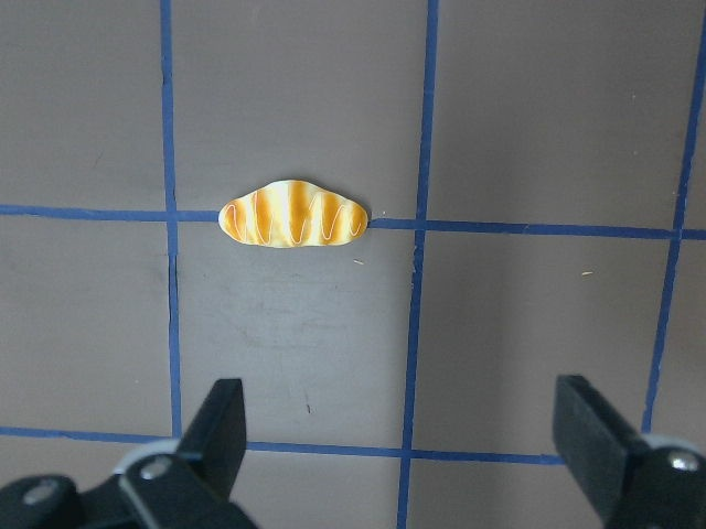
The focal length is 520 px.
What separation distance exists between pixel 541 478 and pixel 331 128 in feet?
1.37

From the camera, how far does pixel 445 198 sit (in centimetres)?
48.8

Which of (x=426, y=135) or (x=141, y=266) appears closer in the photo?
(x=426, y=135)

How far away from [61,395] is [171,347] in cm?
13.4

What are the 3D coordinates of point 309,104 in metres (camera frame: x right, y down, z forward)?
(-0.048, -0.146, 0.476)

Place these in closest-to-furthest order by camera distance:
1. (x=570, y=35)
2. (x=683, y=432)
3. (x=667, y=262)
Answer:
1. (x=570, y=35)
2. (x=667, y=262)
3. (x=683, y=432)

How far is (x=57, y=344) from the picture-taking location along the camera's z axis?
531mm

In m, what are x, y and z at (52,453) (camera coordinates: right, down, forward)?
(-0.334, 0.206, 0.555)

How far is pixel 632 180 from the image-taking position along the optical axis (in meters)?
0.48

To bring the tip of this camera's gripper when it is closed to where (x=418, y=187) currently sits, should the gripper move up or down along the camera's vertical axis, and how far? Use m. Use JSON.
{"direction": "up", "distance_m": 0.109}

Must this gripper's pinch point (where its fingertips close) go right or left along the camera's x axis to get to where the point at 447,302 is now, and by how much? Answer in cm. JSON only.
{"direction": "right", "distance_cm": 7.2}

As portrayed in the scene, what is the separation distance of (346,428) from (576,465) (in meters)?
0.43

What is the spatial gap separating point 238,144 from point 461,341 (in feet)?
0.94

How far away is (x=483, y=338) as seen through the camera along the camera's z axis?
1.682 feet

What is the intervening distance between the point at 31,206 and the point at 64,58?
0.14 m

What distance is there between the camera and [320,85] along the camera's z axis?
1.550ft

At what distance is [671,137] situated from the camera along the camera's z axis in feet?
1.54

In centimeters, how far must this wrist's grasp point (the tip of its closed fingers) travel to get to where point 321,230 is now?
32.0

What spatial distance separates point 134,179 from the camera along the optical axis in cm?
49.5

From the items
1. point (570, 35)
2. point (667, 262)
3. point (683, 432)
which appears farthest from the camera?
point (683, 432)

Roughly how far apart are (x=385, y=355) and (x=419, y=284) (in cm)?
8.0

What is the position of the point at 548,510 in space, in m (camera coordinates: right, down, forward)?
(0.198, 0.264, 0.546)

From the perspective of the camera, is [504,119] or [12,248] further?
[12,248]

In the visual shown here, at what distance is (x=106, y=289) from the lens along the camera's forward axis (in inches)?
20.37

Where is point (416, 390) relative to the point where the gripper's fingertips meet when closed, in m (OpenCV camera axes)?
(0.044, 0.092, 0.367)

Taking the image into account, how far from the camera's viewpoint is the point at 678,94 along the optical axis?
0.46 m
